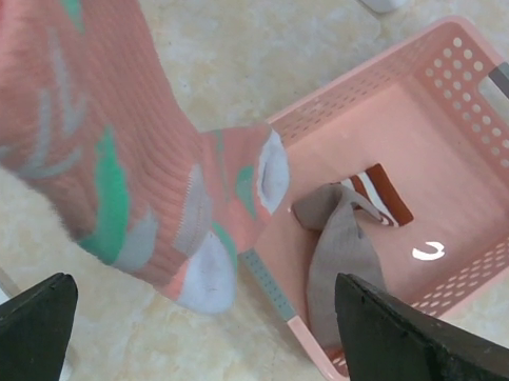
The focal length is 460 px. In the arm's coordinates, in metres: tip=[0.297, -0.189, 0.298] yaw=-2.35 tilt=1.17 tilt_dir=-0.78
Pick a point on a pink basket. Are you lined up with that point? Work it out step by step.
Pink basket: at (497, 194)
Going straight down, the gripper lands at: (200, 336)
Gap right in the picture ≈ 0.299 m
Gap up in the picture ≈ 0.141 m
Picture right, in the arm's axes = (cos(yaw), sin(yaw)) = (cos(-2.35), sin(-2.35)) = (-0.703, -0.711)
Picture up, in the arm's axes = (-sin(yaw), cos(yaw)) = (0.711, -0.703)
Move = gap right × picture right + gap up × picture up = 0.299 × (-0.703, -0.711) + 0.141 × (0.711, -0.703) = (-0.110, -0.312) m
Target = tip + move = (0.297, -0.189) + (-0.110, -0.312) = (0.187, -0.501) m
Length of the move = √((-0.110)² + (-0.312)²) = 0.331 m
Lined up (within 0.02 m)? 0.331 ≥ 0.02, so no
